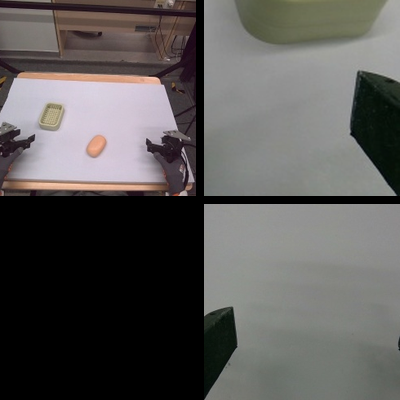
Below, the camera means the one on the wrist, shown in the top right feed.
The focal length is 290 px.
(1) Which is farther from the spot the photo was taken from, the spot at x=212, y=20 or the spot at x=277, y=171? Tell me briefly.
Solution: That would be the spot at x=212, y=20.
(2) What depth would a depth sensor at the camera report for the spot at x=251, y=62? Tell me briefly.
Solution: 6.2 inches or so.
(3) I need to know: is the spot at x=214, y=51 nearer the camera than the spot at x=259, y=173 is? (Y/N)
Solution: N
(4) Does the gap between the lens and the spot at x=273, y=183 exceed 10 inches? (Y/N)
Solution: N
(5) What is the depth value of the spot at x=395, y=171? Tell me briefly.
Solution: The camera is 3.5 inches from the spot at x=395, y=171.
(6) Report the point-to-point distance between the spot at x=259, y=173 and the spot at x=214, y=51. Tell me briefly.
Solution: About 2.7 inches apart.
